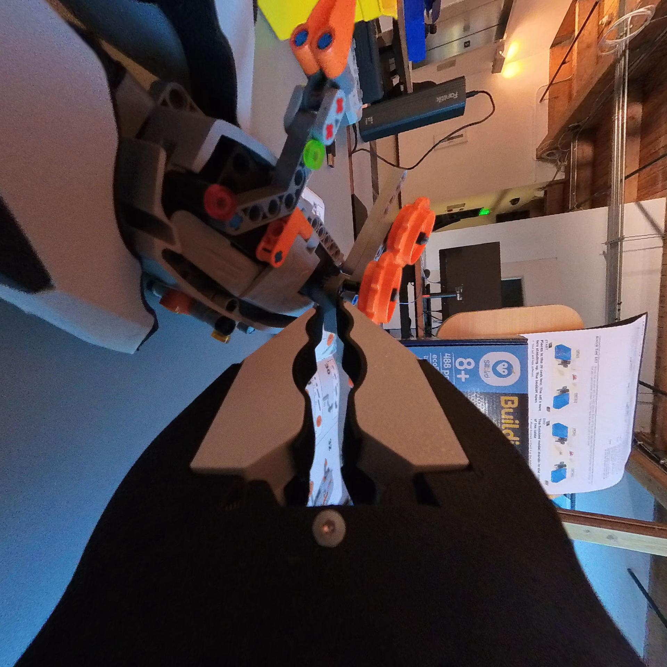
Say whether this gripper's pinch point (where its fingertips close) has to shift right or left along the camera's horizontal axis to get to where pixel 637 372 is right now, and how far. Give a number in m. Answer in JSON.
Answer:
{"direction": "right", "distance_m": 0.554}

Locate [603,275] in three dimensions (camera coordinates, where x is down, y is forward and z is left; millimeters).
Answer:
(-755, 3630, -3508)

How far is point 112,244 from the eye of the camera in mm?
61

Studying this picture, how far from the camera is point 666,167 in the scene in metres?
3.341

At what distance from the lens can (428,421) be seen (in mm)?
75

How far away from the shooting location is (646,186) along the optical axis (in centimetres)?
367.0

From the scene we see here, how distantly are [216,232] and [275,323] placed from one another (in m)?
0.056

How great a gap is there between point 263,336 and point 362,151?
0.491 meters

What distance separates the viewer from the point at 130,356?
121 millimetres

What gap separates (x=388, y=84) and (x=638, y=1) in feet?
11.185

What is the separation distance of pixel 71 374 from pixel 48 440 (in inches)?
0.89

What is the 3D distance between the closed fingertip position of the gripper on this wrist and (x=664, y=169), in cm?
549.2

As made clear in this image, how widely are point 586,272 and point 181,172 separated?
5004 millimetres

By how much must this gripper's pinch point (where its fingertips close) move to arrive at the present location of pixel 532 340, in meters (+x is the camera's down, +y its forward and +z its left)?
(0.025, 0.290, -0.317)

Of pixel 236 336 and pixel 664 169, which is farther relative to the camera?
pixel 664 169

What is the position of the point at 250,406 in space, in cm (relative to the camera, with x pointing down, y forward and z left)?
(2.1, 7.9, 2.4)

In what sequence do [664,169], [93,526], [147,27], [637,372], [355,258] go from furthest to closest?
1. [664,169]
2. [637,372]
3. [355,258]
4. [93,526]
5. [147,27]

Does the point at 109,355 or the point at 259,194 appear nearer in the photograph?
the point at 259,194

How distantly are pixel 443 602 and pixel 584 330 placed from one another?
21.50 inches

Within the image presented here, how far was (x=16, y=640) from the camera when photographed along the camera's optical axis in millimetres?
86

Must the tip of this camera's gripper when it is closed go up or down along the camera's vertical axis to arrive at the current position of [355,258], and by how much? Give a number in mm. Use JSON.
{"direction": "up", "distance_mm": 31}

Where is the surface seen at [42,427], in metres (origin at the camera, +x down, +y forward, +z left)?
(0.031, 0.094, 0.097)

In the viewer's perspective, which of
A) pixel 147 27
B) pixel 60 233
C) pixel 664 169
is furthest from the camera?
pixel 664 169

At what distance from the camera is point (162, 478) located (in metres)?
0.062

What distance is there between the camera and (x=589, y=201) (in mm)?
4697

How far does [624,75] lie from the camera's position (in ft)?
10.100

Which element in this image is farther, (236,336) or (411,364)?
(236,336)
